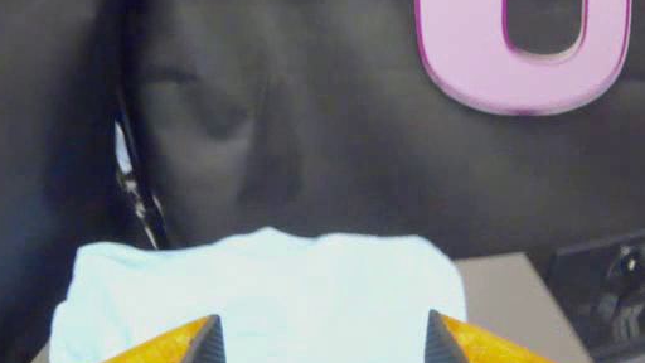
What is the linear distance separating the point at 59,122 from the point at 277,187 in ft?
0.942

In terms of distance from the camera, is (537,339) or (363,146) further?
(363,146)

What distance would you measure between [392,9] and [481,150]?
0.227 meters

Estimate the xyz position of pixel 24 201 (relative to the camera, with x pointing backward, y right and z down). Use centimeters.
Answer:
(-28.4, -25.3, 2.3)

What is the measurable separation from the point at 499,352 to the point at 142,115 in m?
0.483

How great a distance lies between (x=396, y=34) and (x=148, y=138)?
336 mm

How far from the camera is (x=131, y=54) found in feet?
1.439

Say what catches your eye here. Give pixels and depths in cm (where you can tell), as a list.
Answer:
- light-blue buttoned shirt [290, 323]
- table [512, 298]: 28.6 cm

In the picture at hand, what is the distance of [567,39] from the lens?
40.6 centimetres

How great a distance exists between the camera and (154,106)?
0.470 metres

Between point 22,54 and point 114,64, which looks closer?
point 22,54

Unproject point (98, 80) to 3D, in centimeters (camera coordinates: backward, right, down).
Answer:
(-37.0, -23.2, -11.7)

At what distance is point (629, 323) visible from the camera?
0.365 m

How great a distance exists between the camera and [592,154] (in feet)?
1.540

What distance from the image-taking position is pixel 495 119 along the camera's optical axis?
46.8 cm

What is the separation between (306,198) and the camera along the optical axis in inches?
21.52

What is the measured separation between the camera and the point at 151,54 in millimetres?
442

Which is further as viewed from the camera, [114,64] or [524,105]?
[524,105]
